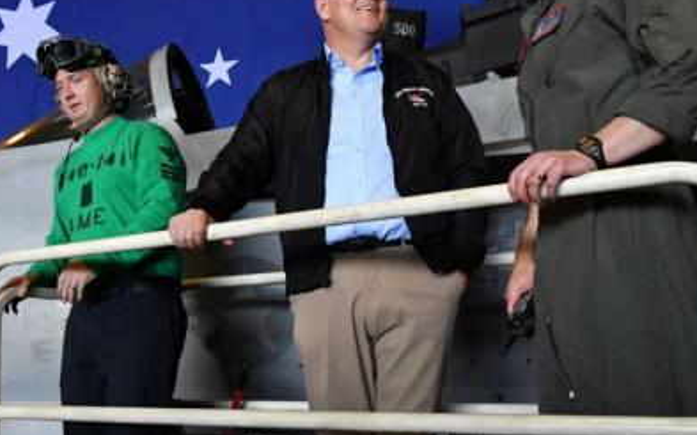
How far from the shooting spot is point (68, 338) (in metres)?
2.35

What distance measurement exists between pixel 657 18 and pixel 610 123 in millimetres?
210

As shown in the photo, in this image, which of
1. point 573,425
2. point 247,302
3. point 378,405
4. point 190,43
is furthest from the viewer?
point 190,43

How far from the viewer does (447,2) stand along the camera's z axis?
6.89 metres

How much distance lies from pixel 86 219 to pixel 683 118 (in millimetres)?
1614

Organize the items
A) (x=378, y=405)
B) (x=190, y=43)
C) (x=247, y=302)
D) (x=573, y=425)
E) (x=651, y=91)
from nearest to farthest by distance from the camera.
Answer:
(x=573, y=425) → (x=651, y=91) → (x=378, y=405) → (x=247, y=302) → (x=190, y=43)

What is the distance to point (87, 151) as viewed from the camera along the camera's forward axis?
2516 millimetres

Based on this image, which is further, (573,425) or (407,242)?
(407,242)

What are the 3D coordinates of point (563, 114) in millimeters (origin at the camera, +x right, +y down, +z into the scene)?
(413, -197, 1756)

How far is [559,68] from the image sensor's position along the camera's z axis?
1.79 metres

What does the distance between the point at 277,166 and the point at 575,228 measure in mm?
896

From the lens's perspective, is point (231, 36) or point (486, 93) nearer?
point (486, 93)

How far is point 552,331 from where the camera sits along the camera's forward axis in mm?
1646

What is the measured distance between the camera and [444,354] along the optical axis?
6.61ft

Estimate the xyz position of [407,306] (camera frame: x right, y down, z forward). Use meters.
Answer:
(0.13, 0.21, 1.99)

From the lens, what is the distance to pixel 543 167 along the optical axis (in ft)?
4.76

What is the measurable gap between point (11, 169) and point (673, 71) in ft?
9.22

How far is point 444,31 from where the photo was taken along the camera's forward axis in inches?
272

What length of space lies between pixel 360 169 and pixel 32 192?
181 cm

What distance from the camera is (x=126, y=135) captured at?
2471 mm

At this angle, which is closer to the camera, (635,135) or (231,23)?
(635,135)

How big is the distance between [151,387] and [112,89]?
98 centimetres

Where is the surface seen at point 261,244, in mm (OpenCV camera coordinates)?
(-323, 100, 3071)
